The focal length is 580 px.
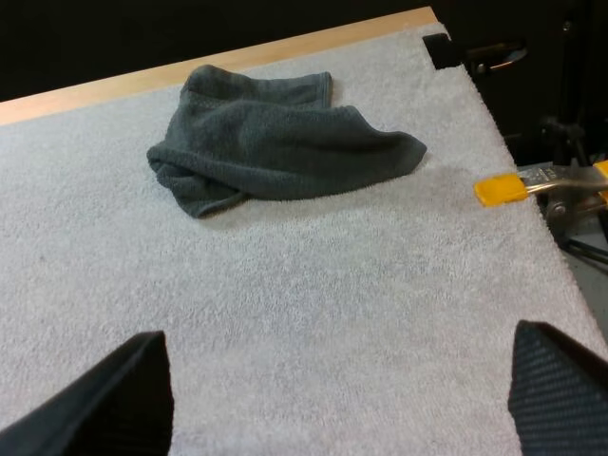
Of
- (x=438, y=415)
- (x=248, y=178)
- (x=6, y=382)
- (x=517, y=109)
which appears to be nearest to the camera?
(x=438, y=415)

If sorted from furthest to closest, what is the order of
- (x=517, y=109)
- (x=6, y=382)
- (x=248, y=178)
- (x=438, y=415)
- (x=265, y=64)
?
(x=517, y=109)
(x=265, y=64)
(x=248, y=178)
(x=6, y=382)
(x=438, y=415)

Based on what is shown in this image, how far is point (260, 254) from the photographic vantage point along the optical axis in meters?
0.445

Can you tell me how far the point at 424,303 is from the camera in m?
0.385

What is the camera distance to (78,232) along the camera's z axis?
0.503 metres

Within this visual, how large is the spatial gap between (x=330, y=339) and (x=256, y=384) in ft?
0.181

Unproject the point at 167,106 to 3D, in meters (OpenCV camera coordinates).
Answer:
(-0.154, -0.140, 0.627)

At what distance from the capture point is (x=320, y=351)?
37.3 centimetres

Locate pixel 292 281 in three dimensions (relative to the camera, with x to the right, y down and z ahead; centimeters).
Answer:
(-1.4, 3.3, 41.9)

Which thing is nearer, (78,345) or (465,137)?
(78,345)

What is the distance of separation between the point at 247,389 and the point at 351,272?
11.2 cm

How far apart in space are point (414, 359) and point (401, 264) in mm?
79

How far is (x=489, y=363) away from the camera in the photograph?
1.137 ft

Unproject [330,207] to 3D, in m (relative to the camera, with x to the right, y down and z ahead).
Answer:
(0.016, -0.024, 0.468)

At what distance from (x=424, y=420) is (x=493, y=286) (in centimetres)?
10.7

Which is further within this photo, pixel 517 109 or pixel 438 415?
pixel 517 109

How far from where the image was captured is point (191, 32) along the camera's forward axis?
32.66 inches

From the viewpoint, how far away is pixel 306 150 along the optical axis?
1.552 ft

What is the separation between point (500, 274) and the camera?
1.285 ft

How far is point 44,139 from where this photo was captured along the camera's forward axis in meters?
0.626

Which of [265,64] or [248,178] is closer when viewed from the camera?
[248,178]

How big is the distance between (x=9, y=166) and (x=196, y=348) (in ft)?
1.131

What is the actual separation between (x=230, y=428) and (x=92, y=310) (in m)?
0.157
